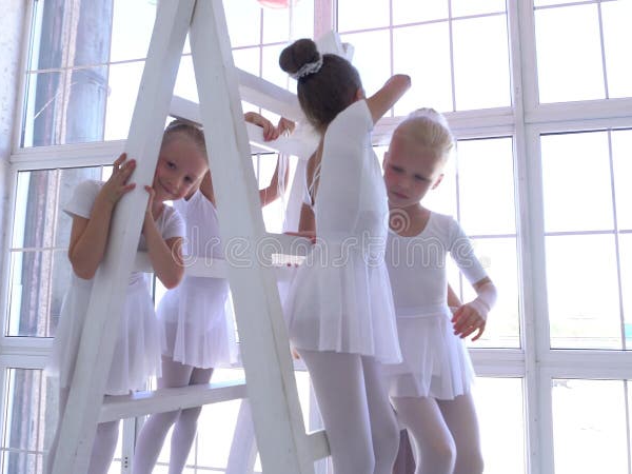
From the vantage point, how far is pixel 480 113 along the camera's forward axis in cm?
193

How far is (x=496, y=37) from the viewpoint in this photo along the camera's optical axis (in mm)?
1998

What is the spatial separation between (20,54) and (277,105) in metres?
1.97

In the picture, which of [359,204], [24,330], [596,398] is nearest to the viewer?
[359,204]

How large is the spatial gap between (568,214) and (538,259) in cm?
20

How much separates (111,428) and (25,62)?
210cm

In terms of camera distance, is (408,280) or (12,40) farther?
(12,40)

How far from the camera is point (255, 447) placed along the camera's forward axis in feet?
4.22

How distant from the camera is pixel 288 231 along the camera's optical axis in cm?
132

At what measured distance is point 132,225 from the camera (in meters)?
0.94

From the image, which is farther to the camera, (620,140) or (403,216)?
(620,140)

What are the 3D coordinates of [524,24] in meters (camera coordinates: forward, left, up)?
(1.94, -0.74, 0.76)

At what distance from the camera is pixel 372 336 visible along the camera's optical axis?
95 cm

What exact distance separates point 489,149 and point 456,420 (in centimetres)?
111

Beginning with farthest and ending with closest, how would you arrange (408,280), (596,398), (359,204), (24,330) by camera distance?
(24,330)
(596,398)
(408,280)
(359,204)

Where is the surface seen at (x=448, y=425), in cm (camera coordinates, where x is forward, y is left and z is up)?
(120, -29, -42)

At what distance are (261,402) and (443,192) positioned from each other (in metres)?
1.31

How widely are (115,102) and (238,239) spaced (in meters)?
1.84

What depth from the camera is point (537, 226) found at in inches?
72.1

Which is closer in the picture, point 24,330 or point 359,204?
point 359,204

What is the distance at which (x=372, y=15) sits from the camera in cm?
213

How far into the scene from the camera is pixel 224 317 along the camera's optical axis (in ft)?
4.24

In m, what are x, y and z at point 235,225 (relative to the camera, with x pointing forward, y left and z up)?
(0.92, 0.13, 0.02)
